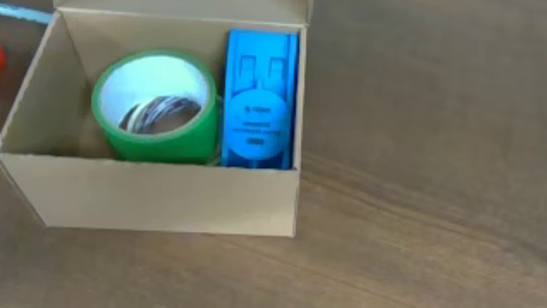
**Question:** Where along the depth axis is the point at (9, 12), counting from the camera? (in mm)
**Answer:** 578 mm

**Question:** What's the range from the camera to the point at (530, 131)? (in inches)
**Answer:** 20.0 in

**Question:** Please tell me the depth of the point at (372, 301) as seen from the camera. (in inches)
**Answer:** 16.5 in

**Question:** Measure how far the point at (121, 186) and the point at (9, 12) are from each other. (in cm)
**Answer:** 29.0 cm

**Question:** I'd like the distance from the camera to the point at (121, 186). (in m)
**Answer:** 0.394 m

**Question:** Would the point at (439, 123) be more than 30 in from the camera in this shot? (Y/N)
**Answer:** N

